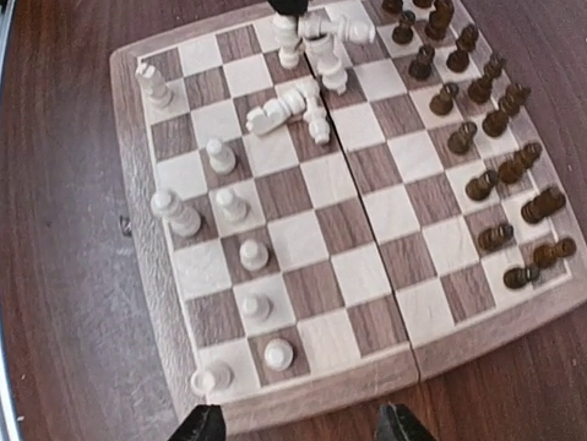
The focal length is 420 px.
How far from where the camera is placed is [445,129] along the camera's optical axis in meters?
0.261

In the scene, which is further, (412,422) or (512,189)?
(512,189)

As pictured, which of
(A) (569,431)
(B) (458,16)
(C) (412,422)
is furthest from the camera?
(B) (458,16)

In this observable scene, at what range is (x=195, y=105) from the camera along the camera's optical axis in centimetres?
27.2

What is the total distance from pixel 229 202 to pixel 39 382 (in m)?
0.196

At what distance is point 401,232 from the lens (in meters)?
0.243

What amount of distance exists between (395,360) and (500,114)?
165 mm

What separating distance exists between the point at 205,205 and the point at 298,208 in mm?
58

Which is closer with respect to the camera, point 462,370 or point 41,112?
point 462,370

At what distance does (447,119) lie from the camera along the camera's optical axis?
0.862ft

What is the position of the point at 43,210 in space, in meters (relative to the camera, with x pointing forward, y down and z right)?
(0.284, -0.007, -0.194)

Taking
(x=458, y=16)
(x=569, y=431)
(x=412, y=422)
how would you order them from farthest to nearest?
1. (x=458, y=16)
2. (x=569, y=431)
3. (x=412, y=422)

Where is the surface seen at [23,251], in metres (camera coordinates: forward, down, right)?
(0.275, 0.026, -0.208)

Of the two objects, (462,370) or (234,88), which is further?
(234,88)

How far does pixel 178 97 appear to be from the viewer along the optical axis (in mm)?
275

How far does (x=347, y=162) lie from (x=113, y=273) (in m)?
0.175

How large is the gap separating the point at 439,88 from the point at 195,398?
0.840 ft

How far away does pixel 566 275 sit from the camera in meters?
0.232

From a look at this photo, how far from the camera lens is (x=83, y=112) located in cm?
30.5

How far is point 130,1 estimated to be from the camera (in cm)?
33.7

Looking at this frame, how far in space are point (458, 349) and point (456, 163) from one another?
0.117 meters

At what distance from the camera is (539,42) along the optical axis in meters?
0.309

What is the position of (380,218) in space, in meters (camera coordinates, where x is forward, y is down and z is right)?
(0.246, -0.001, 0.052)
